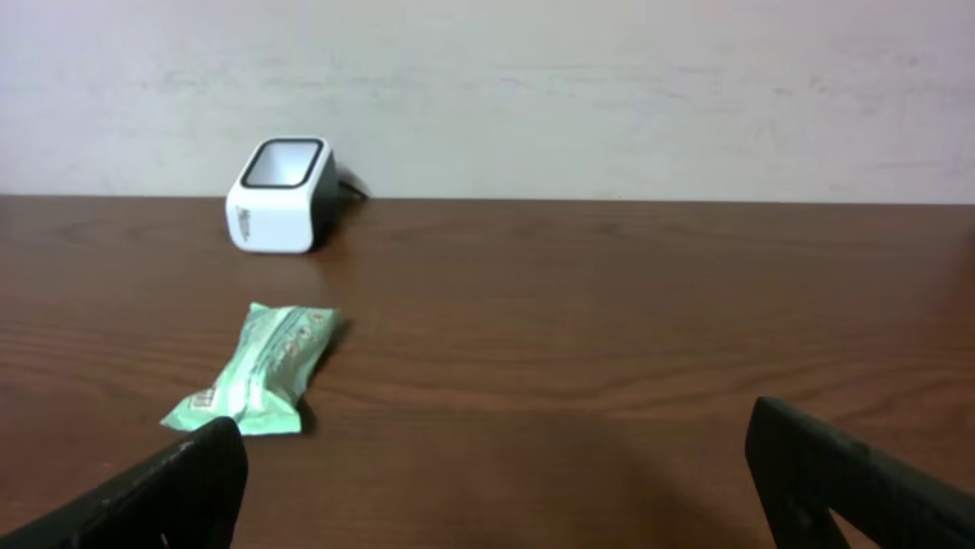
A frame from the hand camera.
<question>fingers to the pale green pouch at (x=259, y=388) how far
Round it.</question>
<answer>Close to 0.23 metres.</answer>
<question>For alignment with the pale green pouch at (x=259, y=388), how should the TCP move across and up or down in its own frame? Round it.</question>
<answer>Go 0.13 metres to the left and 0.11 metres down.</answer>
